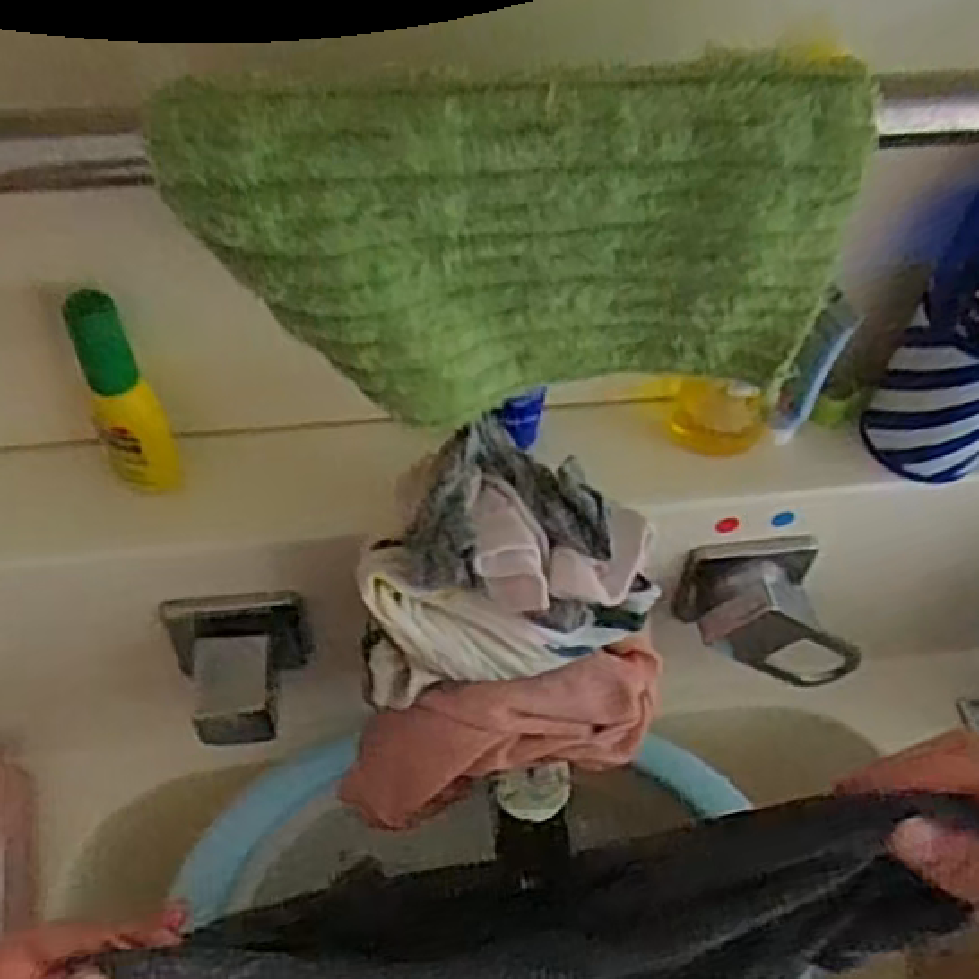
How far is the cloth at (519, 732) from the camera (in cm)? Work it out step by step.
Edge pixels: (340, 783), (659, 690)
Actual size ~ 13.7 cm
Apparent size = sqrt((659 - 340)**2 + (783 - 690)**2) = 332 px
Focal length ~ 1030 px
Distance from the camera = focal length * actual size / apparent size = 1030 * 13.7 / 332 = 42.5 cm
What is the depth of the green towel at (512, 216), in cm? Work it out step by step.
Edge pixels: (154, 184), (874, 148)
Actual size ~ 19.7 cm
Apparent size = sqrt((874 - 154)**2 + (184 - 148)**2) = 721 px
Distance from the camera = focal length * actual size / apparent size = 1030 * 19.7 / 721 = 28.1 cm
